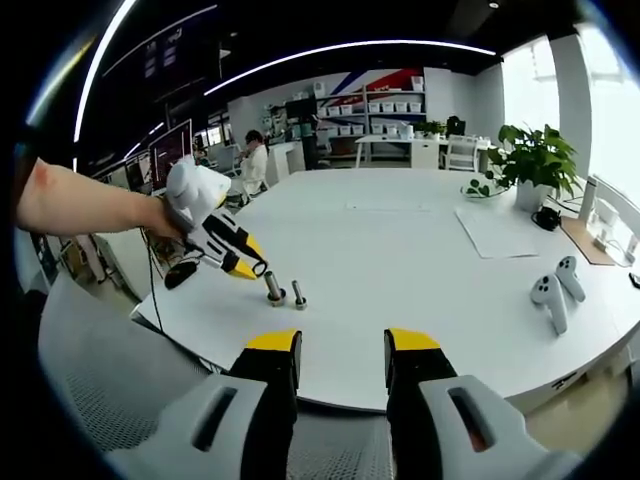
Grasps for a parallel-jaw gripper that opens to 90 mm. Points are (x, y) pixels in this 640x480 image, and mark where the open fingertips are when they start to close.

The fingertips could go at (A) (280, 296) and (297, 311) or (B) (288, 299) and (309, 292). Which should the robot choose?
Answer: B

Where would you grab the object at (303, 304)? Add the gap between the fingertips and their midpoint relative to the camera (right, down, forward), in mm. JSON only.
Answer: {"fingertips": [[290, 289], [308, 302]], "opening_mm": 50, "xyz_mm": [-63, 99, 350]}

